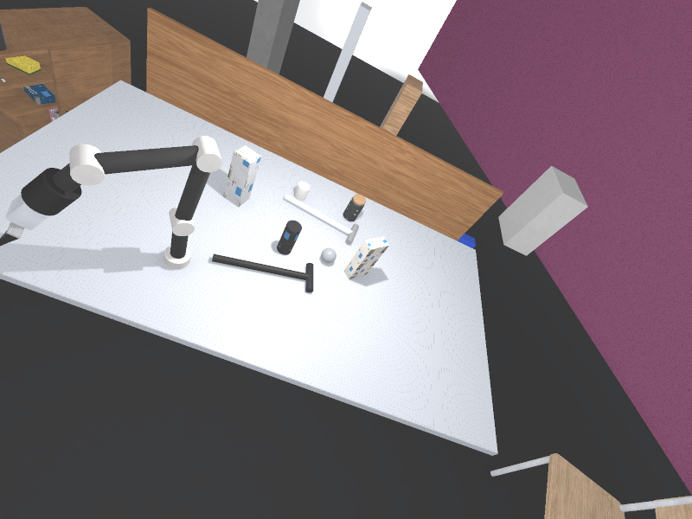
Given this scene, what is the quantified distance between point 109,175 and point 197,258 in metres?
0.418

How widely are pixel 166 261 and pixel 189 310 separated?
0.555 ft

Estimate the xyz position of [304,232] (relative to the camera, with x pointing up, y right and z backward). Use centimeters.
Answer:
(10.5, -15.9, -139.9)

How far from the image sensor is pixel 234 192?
1.299 metres

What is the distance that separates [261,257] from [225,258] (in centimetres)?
13.2

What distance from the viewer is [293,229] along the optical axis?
1.195 metres

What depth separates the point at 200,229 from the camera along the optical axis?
47.58 inches

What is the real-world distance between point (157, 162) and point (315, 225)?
730 millimetres

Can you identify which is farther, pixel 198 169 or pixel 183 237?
pixel 183 237

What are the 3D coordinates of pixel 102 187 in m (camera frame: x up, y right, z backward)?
(0.230, -0.775, -1.154)

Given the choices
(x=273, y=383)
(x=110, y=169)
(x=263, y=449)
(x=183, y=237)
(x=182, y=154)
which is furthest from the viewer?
(x=273, y=383)

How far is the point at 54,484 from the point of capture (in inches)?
52.74

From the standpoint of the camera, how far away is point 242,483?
1577 millimetres

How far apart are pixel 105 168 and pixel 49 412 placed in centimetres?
128.9

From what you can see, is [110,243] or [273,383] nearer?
[110,243]

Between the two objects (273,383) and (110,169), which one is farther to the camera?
(273,383)

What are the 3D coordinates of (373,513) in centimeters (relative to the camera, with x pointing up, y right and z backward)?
(-120.3, 12.9, -171.6)

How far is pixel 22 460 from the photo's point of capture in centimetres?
134.4

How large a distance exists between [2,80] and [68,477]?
171.3 cm

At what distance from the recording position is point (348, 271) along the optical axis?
52.66 inches

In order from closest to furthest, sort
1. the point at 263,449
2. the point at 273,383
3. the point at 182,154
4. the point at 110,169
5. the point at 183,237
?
1. the point at 110,169
2. the point at 182,154
3. the point at 183,237
4. the point at 263,449
5. the point at 273,383

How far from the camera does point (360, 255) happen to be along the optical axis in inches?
49.82

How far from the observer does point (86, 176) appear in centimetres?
72.0
